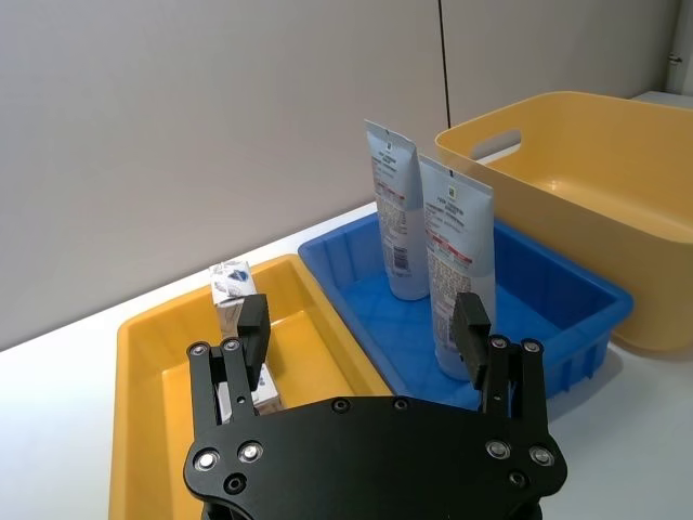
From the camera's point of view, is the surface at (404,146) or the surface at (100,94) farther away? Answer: surface at (100,94)
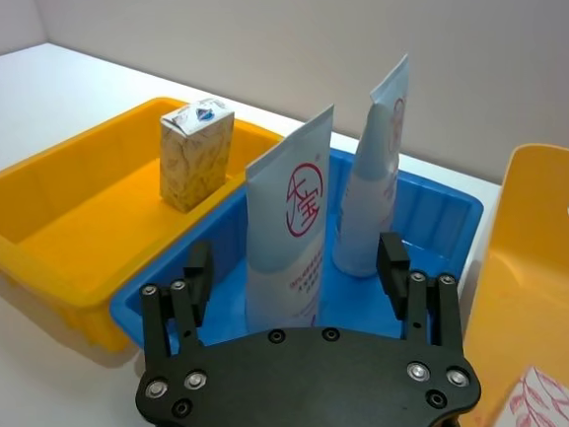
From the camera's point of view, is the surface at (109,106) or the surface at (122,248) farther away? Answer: surface at (109,106)
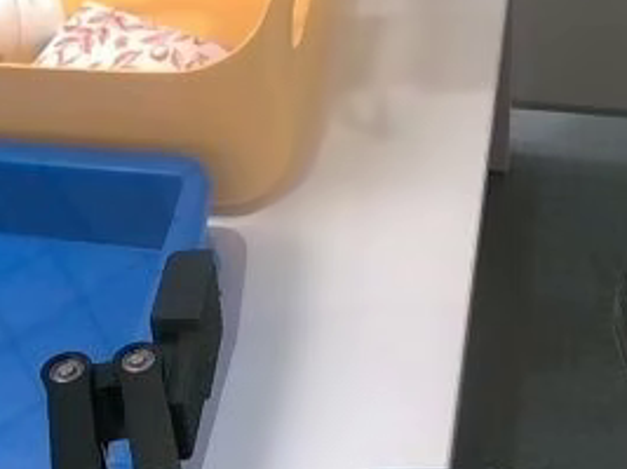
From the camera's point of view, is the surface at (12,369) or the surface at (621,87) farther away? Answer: surface at (621,87)
